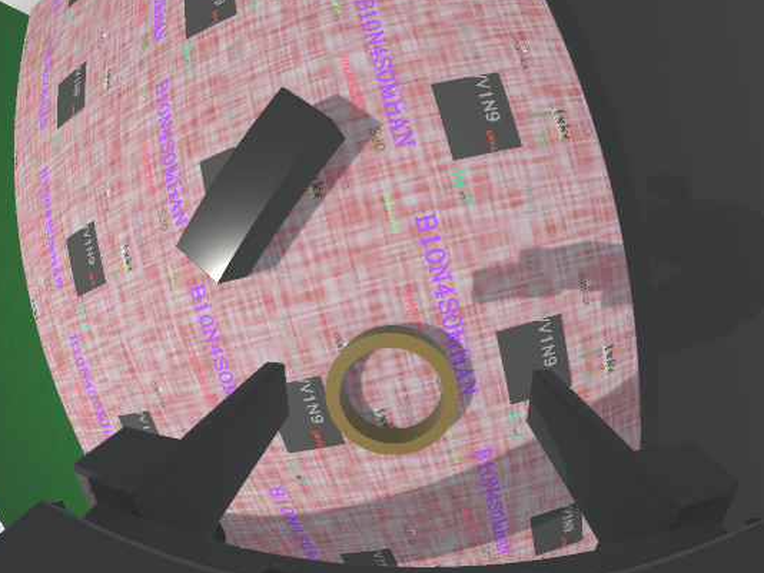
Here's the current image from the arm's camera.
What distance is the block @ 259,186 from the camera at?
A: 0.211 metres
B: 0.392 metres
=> A
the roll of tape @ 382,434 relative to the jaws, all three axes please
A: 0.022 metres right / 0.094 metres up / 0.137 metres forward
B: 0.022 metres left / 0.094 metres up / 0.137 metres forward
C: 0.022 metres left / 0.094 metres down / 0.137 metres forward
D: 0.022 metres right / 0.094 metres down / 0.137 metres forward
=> C
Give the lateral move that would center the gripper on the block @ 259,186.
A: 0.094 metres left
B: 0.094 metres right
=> A
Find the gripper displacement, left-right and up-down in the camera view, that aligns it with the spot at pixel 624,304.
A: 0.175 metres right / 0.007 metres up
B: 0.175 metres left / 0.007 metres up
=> A
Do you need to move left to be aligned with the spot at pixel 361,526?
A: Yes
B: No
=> A
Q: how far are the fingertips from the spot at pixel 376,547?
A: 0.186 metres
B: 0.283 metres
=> B
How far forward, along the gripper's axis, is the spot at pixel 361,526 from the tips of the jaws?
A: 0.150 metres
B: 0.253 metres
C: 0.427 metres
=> A
